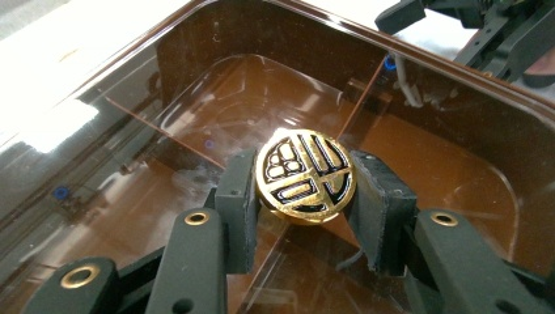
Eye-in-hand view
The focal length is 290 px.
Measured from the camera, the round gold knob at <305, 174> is 93 mm away.
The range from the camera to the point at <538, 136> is 159 mm.
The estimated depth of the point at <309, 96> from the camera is 225 mm.
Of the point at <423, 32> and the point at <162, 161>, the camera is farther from the point at <423, 32>.
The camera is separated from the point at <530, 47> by 175 mm.
